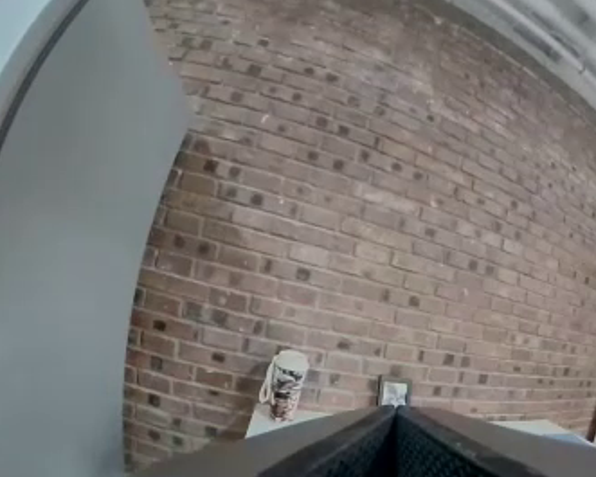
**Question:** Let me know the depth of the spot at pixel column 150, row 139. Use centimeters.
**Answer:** 61 cm

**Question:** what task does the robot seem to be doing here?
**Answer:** No clear task is visible; the camera is just facing a wall with a few items near the bottom.

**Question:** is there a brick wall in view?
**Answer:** Yes, a brick wall fills most of the view.

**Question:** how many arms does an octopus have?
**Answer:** An octopus has eight arms.

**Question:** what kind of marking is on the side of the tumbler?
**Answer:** A dark printed design

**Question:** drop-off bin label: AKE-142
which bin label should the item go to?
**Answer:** AKE-142

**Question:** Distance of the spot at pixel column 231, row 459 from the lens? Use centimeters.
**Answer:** 6 cm

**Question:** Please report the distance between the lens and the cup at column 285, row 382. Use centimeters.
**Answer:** 63 cm

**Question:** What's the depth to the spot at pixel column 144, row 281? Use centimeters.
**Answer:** 78 cm

